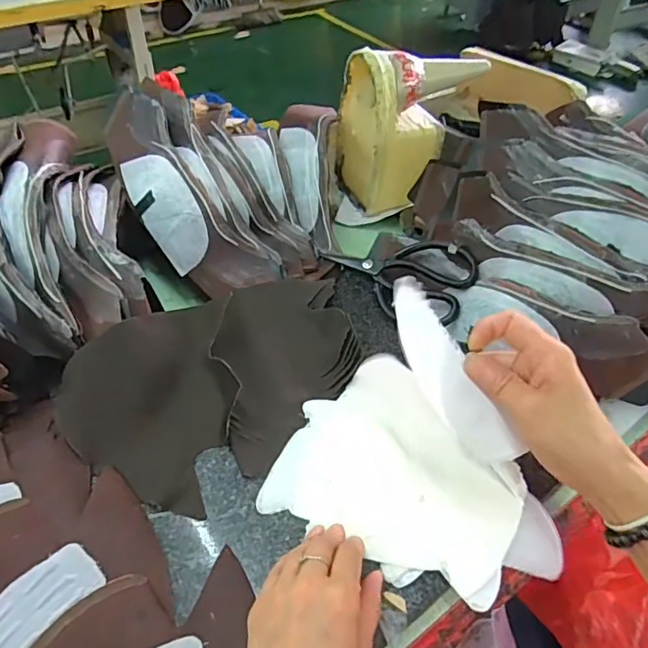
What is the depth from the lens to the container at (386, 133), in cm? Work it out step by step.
Edge pixels: (377, 50), (377, 215)
Real span parallel to the image plane ≈ 22.1 cm
Span in the image = 215 − 50 = 165 px
Focal length ≈ 530 px
Depth = focal length × real span / span in the image = 530 × 22.1 / 165 = 71.0 cm
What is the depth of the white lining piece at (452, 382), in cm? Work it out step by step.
Edge pixels: (394, 282), (509, 461)
Real span parallel to the image plane ≈ 13.9 cm
Span in the image = √((509 − 394)² + (461 − 282)²) = 213 px
Depth = focal length × real span / span in the image = 530 × 13.9 / 213 = 34.6 cm
